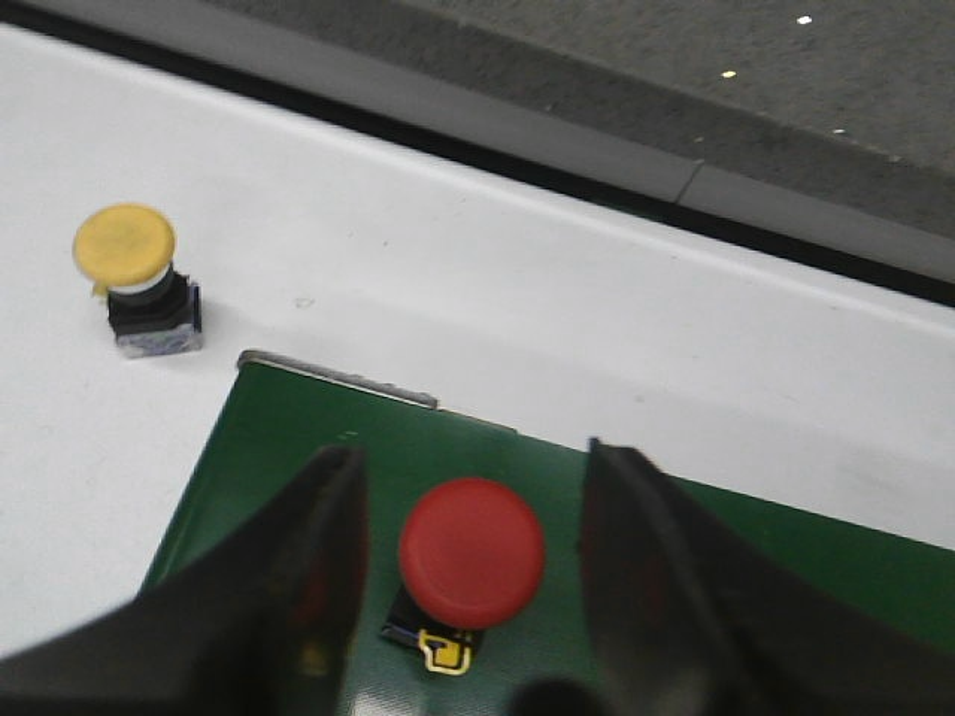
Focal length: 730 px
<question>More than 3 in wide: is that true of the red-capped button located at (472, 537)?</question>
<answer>No.</answer>
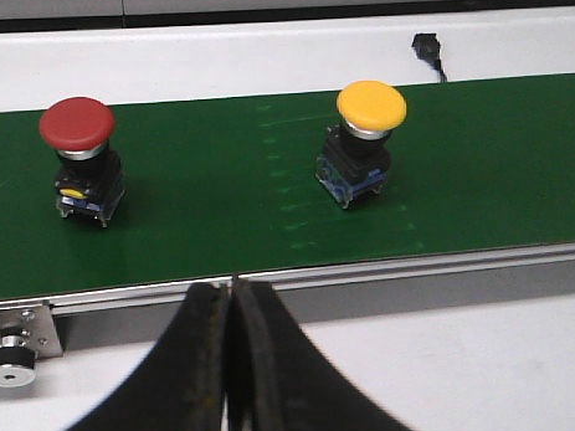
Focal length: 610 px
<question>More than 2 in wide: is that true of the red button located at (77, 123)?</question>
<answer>No.</answer>
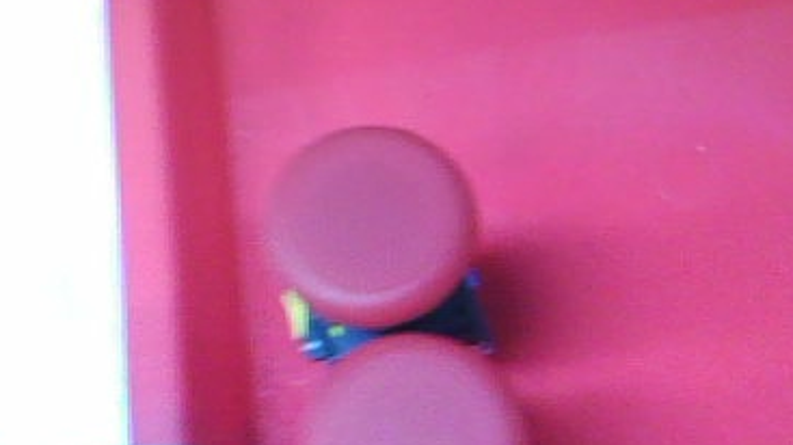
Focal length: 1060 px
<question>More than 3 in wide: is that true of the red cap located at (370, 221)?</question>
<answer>No.</answer>
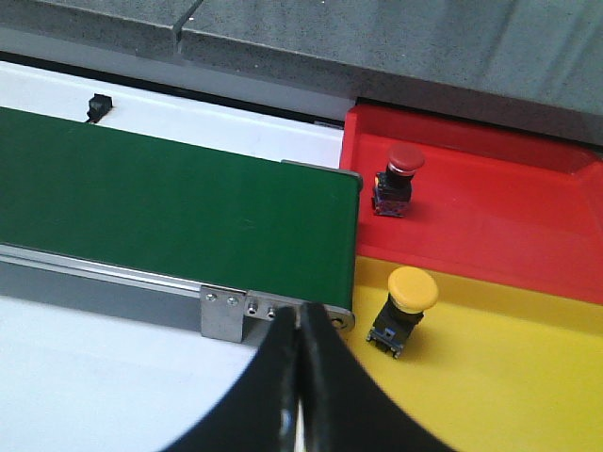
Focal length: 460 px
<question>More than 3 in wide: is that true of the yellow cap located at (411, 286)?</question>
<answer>No.</answer>
